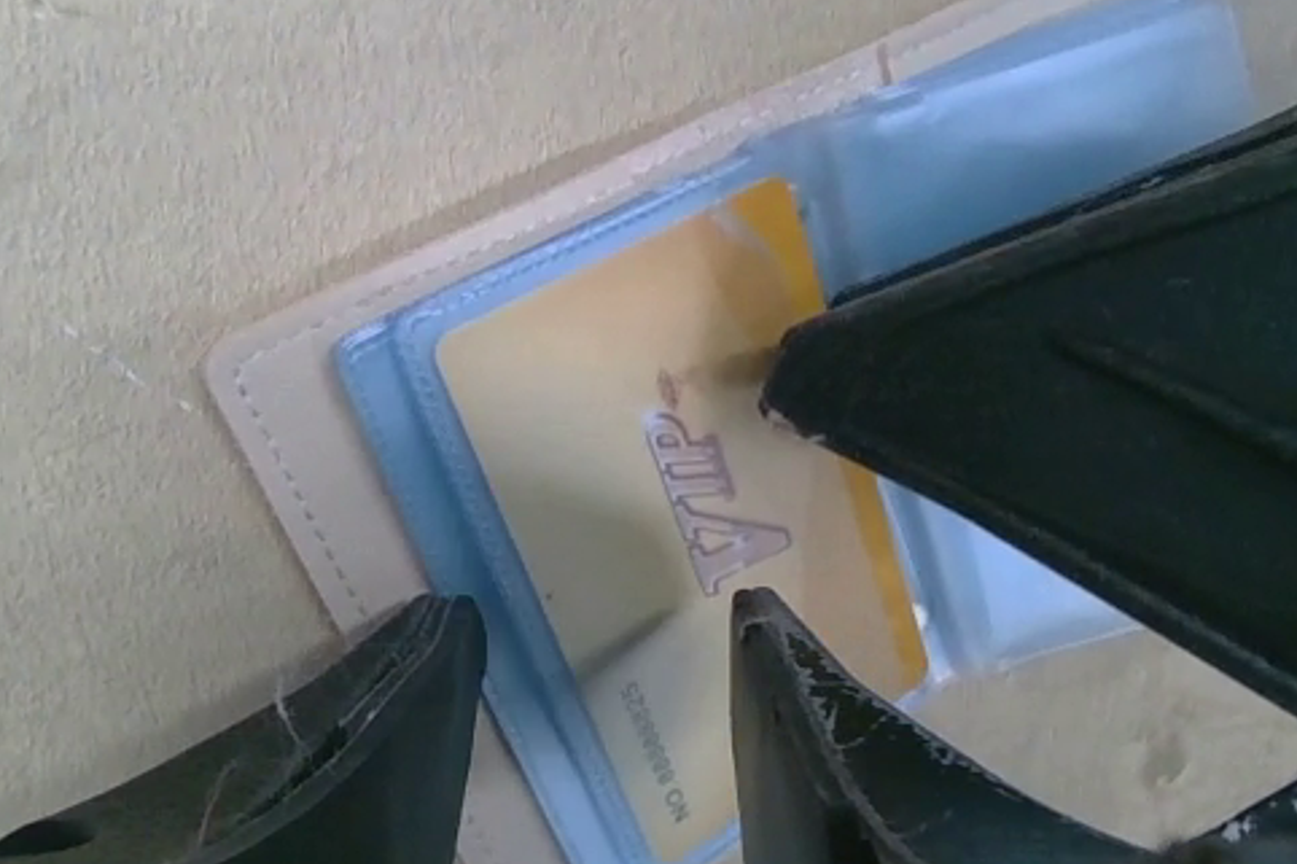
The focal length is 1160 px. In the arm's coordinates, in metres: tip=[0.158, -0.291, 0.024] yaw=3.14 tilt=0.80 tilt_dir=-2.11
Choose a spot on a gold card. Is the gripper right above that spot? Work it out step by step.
Gold card: at (604, 440)
Spot straight below the gripper: (562, 591)
Gap right in the picture: about 0.006 m
Gap up in the picture: about 0.021 m
Picture right, in the arm's axes = (cos(yaw), sin(yaw)) = (cos(3.14), sin(3.14)) = (-1.000, 0.002)
Picture up, in the arm's axes = (-sin(yaw), cos(yaw)) = (-0.002, -1.000)
Move = gap right * picture right + gap up * picture up = 0.006 * (-1.000, 0.002) + 0.021 * (-0.002, -1.000) = (-0.006, -0.021) m
New position = tip + move = (0.158, -0.291) + (-0.006, -0.021) = (0.152, -0.312) m
Length of the move = sqrt((-0.006)^2 + (-0.021)^2) = 0.022 m
Lined up (within 0.02 m)? 0.022 >= 0.02, so no
